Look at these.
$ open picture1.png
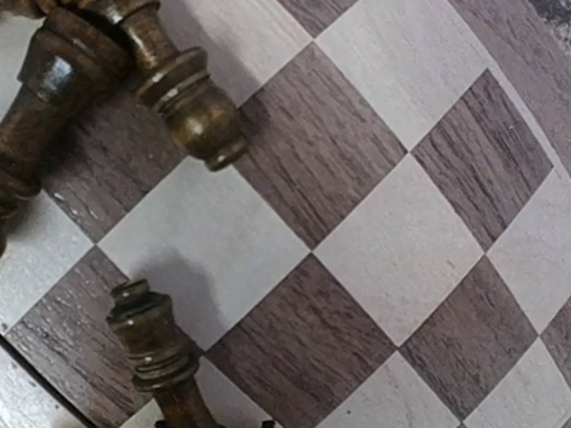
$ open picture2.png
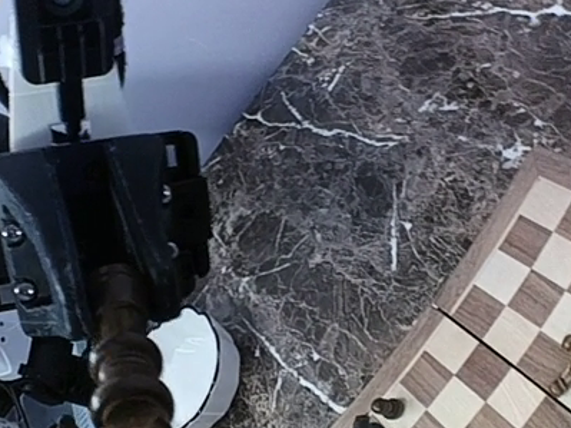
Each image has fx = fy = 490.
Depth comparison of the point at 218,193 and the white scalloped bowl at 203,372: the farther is the point at 218,193.
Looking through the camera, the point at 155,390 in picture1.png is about 85 millimeters away.
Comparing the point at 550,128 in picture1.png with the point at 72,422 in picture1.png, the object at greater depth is the point at 550,128 in picture1.png.
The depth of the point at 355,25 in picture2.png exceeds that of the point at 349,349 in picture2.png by 200 millimeters.
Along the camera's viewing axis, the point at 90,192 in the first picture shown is 88 millimeters out.
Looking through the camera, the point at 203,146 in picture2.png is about 733 millimeters away.
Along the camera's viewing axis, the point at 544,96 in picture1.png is 110 millimeters out.
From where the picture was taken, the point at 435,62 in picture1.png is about 102 millimeters away.
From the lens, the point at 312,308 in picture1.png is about 100 millimeters away.
